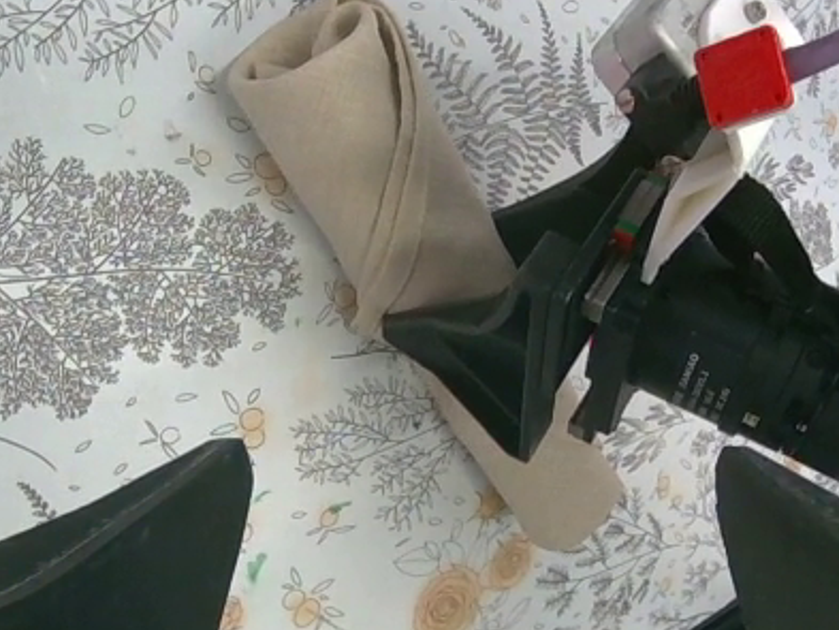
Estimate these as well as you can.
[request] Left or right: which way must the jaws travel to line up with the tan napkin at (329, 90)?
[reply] That's left.
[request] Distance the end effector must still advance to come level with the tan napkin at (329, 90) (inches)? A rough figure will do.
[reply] I'd say 6 inches.
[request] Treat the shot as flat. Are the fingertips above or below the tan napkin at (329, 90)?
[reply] In the shot, the fingertips are below the tan napkin at (329, 90).
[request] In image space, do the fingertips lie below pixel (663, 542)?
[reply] No.
